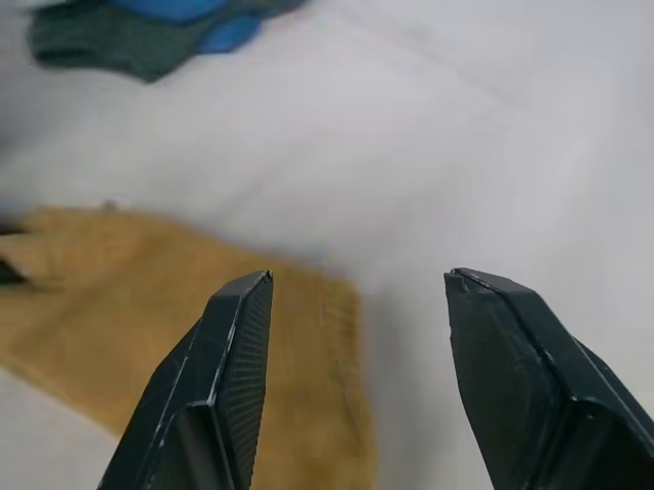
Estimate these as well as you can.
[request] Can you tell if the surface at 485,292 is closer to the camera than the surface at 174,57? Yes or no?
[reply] yes
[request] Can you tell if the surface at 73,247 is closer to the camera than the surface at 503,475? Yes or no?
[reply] no
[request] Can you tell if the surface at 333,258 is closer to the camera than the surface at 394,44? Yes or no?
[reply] yes
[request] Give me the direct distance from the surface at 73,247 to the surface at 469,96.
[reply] 23 cm
